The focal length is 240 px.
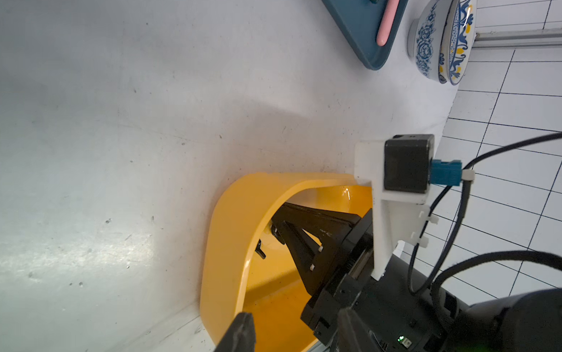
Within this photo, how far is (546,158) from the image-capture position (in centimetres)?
56.4

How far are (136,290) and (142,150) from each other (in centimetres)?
9.3

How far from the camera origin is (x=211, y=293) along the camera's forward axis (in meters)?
0.181

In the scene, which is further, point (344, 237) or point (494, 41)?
point (494, 41)

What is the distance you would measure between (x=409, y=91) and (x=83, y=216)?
48.5 centimetres

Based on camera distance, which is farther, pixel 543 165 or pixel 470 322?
pixel 543 165

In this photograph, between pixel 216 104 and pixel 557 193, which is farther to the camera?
pixel 557 193

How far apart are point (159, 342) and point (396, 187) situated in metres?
0.214

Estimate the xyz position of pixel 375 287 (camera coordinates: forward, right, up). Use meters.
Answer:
(0.178, 0.071, -0.078)

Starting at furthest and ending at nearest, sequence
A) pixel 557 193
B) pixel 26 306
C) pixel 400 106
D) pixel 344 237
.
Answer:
pixel 557 193
pixel 400 106
pixel 344 237
pixel 26 306

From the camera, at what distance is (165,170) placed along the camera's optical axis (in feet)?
0.530

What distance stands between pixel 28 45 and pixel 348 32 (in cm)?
23.2

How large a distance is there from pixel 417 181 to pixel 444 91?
1.992 feet

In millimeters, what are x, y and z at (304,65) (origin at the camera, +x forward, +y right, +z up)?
(227, 23, 96)

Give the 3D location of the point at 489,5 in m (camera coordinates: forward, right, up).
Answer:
(0.569, 0.495, 0.377)

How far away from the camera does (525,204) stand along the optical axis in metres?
0.581

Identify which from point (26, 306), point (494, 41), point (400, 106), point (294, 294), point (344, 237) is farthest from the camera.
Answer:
point (494, 41)

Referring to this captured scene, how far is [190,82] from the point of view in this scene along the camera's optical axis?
0.158 m

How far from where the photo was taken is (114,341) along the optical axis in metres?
0.168

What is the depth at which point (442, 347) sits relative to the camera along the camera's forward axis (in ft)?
0.523

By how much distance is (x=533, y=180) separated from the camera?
57.5 cm

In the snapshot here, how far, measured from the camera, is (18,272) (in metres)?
0.123

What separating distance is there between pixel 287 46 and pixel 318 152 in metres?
0.116
